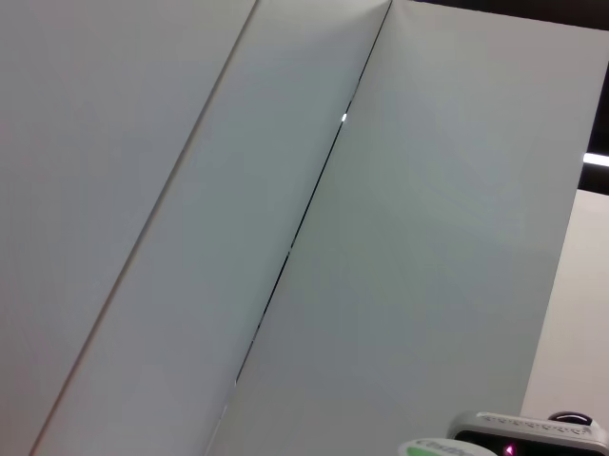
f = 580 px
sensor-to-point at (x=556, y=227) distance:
0.887 m
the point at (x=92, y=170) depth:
0.481 m
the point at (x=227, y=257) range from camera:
0.759 m
